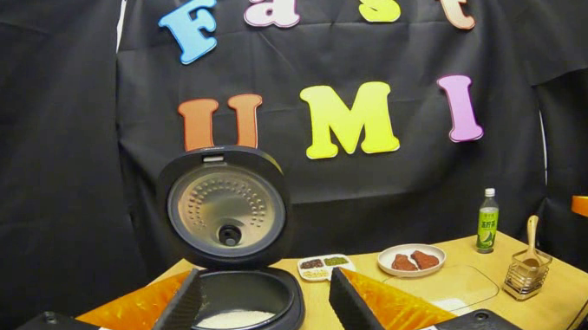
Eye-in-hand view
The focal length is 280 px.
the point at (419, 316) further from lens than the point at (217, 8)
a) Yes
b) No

b)

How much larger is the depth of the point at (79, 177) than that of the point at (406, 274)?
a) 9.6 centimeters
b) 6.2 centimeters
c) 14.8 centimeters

c)

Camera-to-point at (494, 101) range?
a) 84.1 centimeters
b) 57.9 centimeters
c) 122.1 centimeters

a)

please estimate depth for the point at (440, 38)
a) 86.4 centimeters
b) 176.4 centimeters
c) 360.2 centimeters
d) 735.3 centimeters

a)

